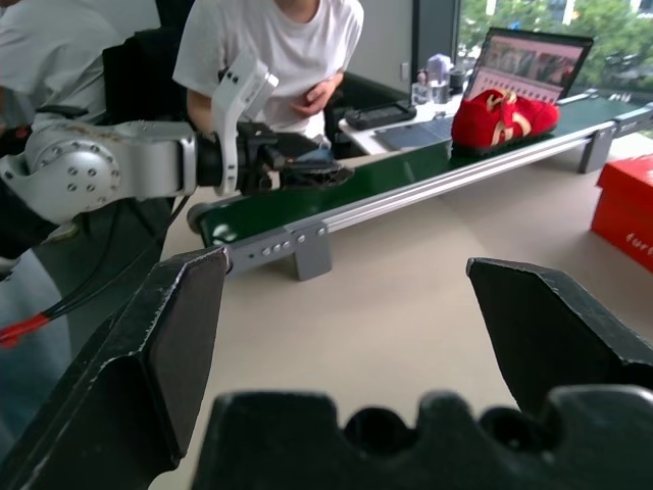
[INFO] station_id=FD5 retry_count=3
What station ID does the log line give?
FD5
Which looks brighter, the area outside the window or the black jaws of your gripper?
the area outside the window
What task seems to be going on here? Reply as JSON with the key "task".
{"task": "handling a shoe carried on a conveyor belt, perhaps to pack it in a box"}
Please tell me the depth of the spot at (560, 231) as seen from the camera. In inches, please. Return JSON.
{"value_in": 18}
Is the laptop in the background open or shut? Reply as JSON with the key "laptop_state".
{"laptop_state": "open"}
